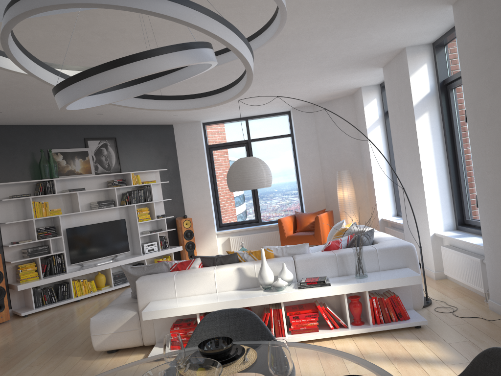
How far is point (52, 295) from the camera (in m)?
6.91
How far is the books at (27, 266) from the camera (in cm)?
685.8
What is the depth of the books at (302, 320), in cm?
417.1
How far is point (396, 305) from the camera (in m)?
4.09
